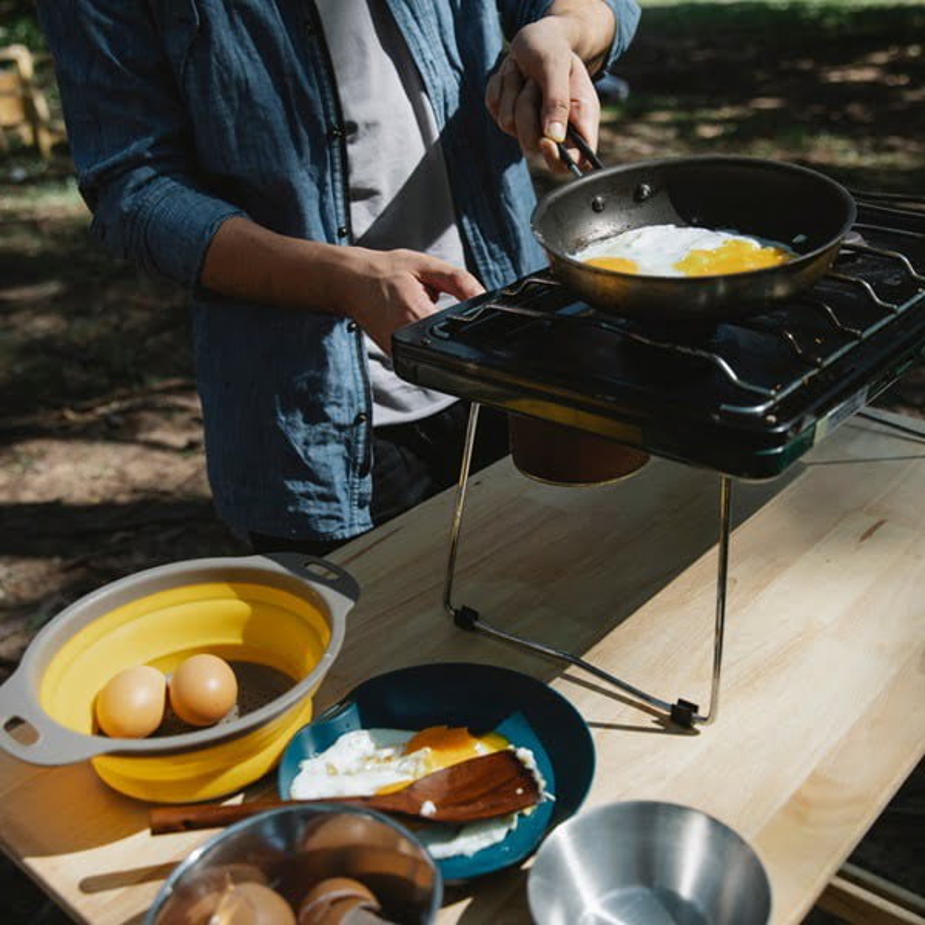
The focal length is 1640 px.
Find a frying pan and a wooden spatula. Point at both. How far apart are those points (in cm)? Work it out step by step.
Frying pan: at (694, 204), depth ≈ 131.7 cm
Wooden spatula: at (417, 799), depth ≈ 107.7 cm
Difference across the image ≈ 47.9 cm
Depth difference = 131.7 − 107.7 = 24.0 cm
Total distance = √(difference across the image² + depth difference²) = √(47.9² + 24.0²) = 53.6 cm
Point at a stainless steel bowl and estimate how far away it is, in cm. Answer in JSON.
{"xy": [648, 870], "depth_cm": 104.4}
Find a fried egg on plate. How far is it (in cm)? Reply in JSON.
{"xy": [407, 766], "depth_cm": 111.7}
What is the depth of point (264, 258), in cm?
135.8
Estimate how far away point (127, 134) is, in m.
1.397
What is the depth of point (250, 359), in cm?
148.2
